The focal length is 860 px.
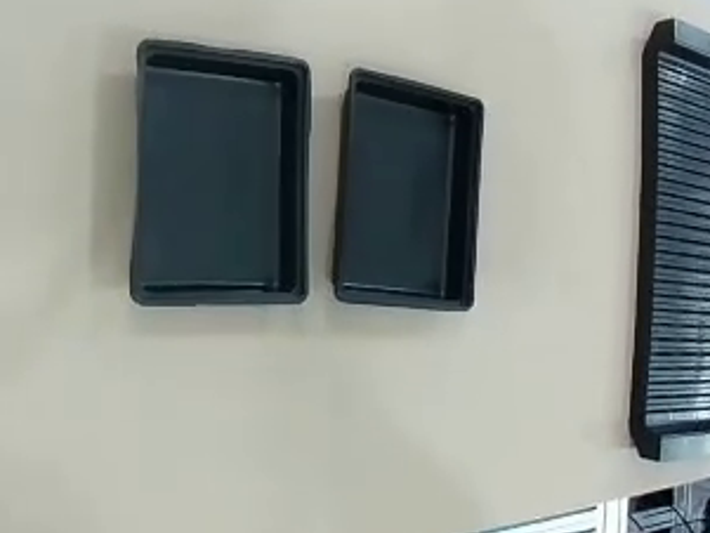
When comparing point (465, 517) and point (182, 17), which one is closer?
point (182, 17)

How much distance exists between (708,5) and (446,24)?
1.394 ft

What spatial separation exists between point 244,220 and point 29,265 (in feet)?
0.555

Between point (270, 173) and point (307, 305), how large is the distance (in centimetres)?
11.1

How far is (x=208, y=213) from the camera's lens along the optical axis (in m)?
0.640

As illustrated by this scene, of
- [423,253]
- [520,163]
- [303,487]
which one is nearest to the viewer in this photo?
[303,487]

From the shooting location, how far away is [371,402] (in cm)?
71.4

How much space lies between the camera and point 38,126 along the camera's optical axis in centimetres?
57.5

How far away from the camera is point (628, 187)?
0.880 metres

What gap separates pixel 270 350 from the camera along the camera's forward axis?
0.667 m

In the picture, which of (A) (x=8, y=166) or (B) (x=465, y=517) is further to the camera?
(B) (x=465, y=517)

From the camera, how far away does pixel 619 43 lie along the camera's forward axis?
875 millimetres

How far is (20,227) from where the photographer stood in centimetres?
56.8

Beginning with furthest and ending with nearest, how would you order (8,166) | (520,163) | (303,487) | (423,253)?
1. (520,163)
2. (423,253)
3. (303,487)
4. (8,166)

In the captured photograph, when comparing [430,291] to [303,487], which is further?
[430,291]

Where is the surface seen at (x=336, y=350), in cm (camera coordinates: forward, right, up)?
(69.6, -1.6, -6.9)

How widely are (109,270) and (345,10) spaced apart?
0.296 meters

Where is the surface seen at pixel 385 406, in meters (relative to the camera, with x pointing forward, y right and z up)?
(0.721, 0.026, -0.120)

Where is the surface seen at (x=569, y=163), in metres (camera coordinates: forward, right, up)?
(0.833, 0.215, 0.106)

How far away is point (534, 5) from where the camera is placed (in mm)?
814

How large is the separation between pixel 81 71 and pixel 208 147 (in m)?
0.114

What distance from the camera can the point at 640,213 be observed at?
0.888m

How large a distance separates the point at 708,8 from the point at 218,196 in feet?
2.254
